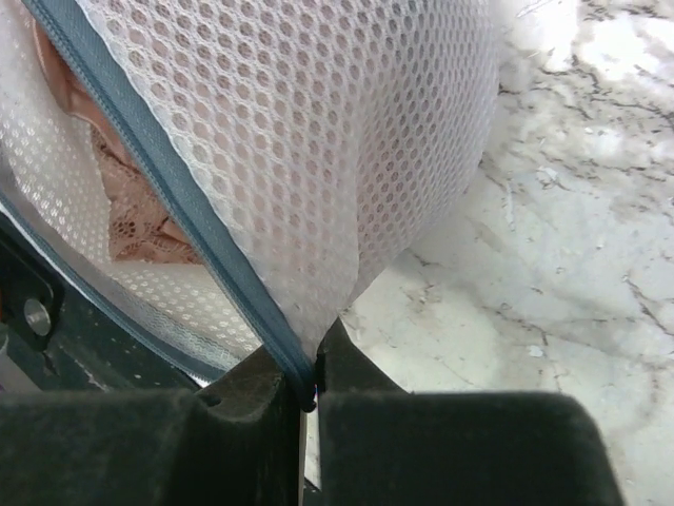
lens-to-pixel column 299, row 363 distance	9.3 cm
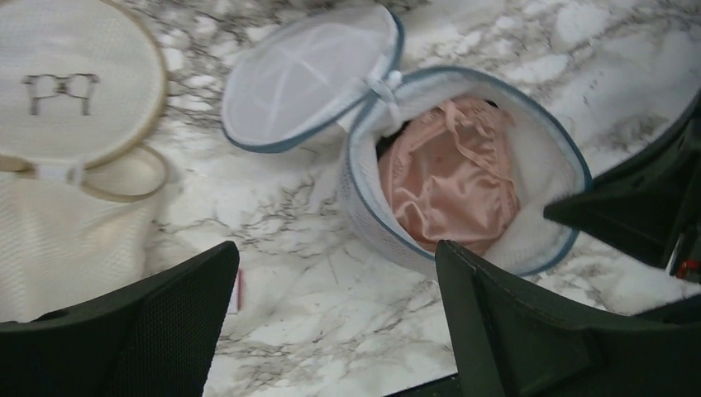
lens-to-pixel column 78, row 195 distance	27.2 cm
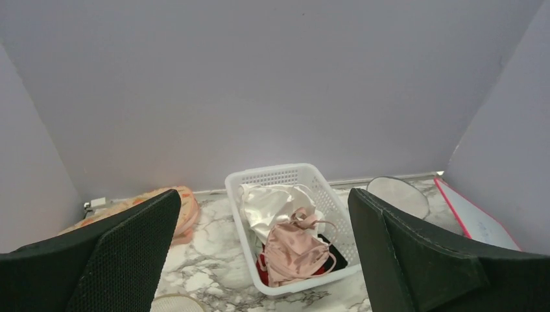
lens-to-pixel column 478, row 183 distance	90.5 cm
